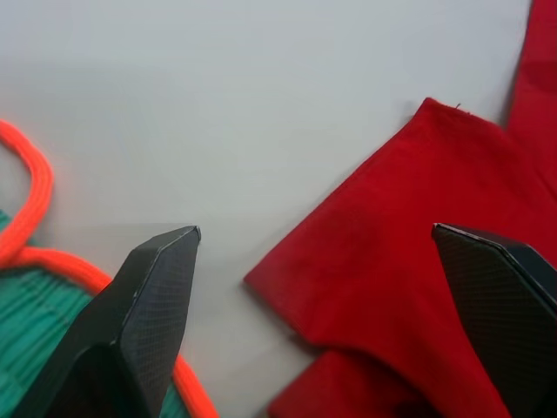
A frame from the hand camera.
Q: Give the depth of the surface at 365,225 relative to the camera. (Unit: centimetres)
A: It's 12.8 cm away.
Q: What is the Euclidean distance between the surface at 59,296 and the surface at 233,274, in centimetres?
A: They're about 4.8 cm apart.
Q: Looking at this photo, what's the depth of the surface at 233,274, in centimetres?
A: Estimated at 11.1 cm.
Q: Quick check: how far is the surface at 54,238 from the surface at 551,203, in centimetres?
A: approx 19.5 cm
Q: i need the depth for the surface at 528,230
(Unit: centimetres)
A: That's 14.0 cm.
